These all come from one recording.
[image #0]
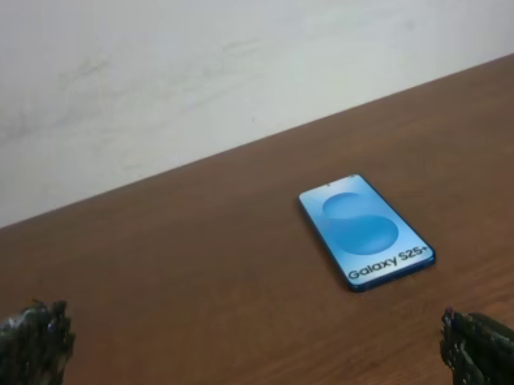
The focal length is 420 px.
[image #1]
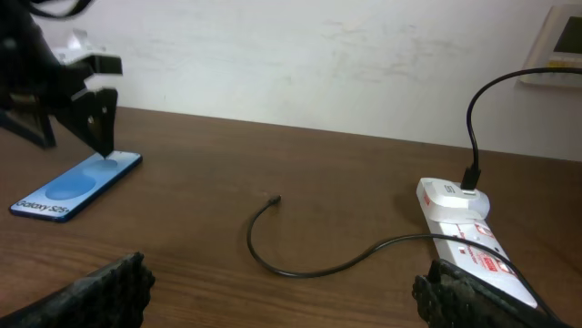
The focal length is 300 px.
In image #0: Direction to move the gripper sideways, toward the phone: right.
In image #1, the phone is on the left.
